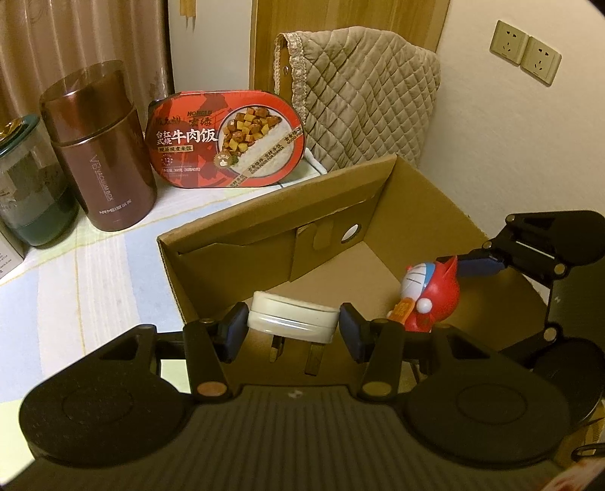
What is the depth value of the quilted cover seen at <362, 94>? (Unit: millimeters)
446

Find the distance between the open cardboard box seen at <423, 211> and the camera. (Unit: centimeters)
23.5

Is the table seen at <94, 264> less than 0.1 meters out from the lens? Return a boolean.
false

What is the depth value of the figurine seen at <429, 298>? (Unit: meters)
0.165

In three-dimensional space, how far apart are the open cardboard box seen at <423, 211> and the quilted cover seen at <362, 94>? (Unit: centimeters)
31.5

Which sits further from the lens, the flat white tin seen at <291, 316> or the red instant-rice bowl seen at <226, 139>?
red instant-rice bowl

